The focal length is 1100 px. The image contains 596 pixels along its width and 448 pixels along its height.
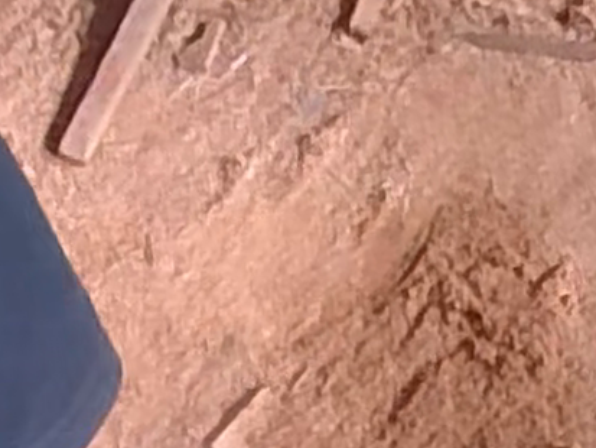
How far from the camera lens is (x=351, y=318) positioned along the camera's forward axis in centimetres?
72.6

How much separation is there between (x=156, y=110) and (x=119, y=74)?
0.038 meters

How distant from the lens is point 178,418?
698mm

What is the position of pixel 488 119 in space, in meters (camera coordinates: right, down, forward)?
(0.138, -0.075, 0.793)

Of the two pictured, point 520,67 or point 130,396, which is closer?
point 130,396

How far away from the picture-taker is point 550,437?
0.649m

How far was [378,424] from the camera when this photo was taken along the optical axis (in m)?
0.672

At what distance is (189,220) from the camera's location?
2.520ft

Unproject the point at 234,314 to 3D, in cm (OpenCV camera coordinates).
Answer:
(-4.2, 6.0, 73.3)

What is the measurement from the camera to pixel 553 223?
0.747 metres

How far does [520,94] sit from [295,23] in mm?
179

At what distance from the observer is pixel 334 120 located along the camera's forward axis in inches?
31.68

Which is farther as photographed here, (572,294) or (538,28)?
(538,28)

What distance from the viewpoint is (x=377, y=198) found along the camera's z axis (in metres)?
0.771

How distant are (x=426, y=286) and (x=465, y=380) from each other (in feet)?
0.249

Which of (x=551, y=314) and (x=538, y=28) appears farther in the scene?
(x=538, y=28)

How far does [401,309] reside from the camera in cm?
72.1

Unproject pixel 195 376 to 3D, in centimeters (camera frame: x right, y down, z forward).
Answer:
(-6.6, 9.8, 71.1)

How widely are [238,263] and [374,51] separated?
0.200 meters

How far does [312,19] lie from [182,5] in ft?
0.321

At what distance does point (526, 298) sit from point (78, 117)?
0.335 meters
